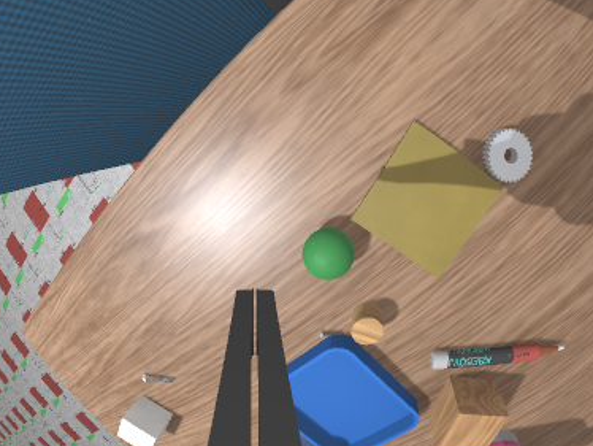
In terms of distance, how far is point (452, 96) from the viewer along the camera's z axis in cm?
22.0

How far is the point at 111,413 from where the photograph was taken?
373mm

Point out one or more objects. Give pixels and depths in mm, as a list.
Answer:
- cube (466, 416): 231 mm
- ball (329, 253): 228 mm
- marker (490, 356): 252 mm
- tray (348, 399): 296 mm
- cylinder (367, 322): 248 mm
- gear (517, 156): 213 mm

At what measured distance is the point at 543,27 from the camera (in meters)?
0.192

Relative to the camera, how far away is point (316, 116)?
239 mm

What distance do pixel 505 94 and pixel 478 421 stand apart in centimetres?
24.7

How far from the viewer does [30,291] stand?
143.2 centimetres

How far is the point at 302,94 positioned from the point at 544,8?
20.4 cm

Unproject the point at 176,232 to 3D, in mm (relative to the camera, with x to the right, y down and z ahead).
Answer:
(-99, 8, 281)

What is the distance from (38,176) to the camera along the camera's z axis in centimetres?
54.4

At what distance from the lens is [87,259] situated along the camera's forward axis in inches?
12.12

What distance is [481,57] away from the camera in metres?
0.209

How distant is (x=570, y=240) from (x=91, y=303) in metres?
0.453

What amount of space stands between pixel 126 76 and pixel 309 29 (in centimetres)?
45.0

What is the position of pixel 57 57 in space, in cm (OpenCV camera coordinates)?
(-30.9, -21.7, 35.4)
